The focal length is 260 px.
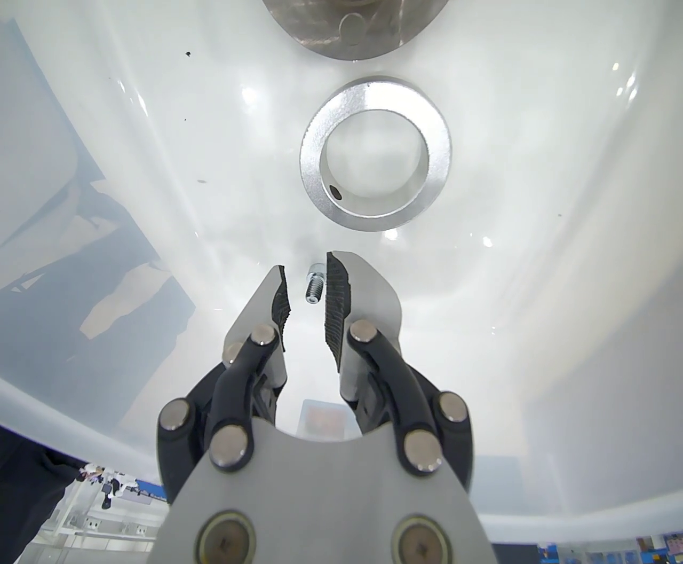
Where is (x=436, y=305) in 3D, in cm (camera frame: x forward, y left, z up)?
(14.8, -6.2, -2.0)

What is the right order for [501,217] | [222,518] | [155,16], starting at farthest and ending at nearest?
[501,217] → [155,16] → [222,518]

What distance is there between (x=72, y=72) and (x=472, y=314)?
0.708 feet

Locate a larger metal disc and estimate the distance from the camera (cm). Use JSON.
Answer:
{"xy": [352, 27], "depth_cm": 6.3}

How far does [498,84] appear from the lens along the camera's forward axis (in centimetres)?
7.6

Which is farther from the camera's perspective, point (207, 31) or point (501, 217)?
point (501, 217)

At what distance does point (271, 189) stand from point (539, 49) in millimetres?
102

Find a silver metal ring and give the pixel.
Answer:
(375, 155)

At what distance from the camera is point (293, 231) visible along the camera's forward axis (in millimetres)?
125

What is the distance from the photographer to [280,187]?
0.361 feet

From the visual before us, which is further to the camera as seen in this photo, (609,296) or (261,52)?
(609,296)

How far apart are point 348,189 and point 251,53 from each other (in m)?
0.056

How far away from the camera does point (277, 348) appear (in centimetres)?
8.5

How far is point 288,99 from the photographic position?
0.285 feet

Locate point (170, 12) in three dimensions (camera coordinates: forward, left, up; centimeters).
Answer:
(7.3, 4.9, 8.0)

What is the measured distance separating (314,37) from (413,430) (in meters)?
0.105

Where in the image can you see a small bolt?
(314, 288)

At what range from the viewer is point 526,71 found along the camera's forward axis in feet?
0.238

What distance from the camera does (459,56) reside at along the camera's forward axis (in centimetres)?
7.3

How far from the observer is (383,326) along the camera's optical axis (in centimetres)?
9.5
